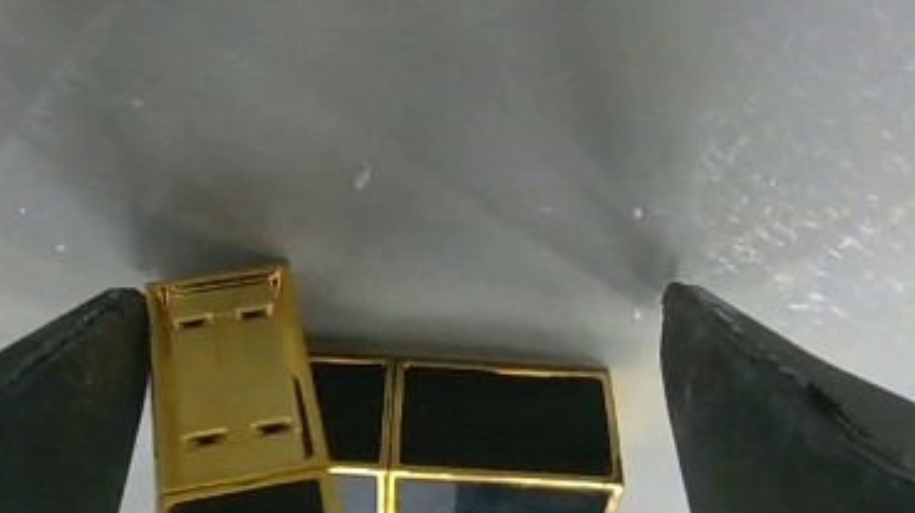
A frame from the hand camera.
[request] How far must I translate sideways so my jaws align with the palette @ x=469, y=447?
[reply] 11 mm to the right
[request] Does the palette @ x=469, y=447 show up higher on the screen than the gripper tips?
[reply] no
